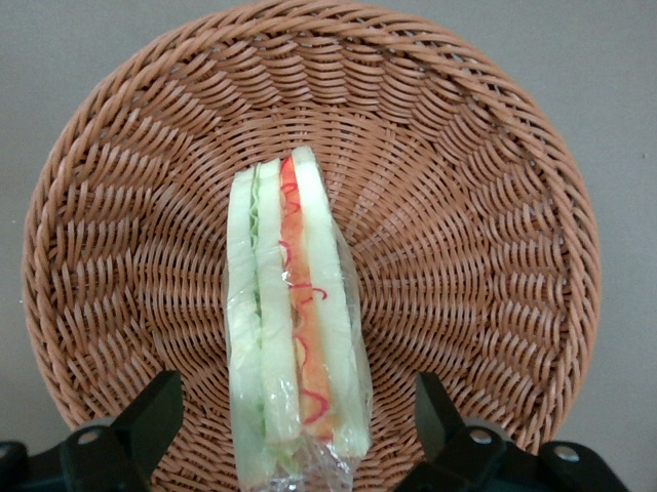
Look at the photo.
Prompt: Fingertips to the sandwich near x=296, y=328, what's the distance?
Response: 2.7cm

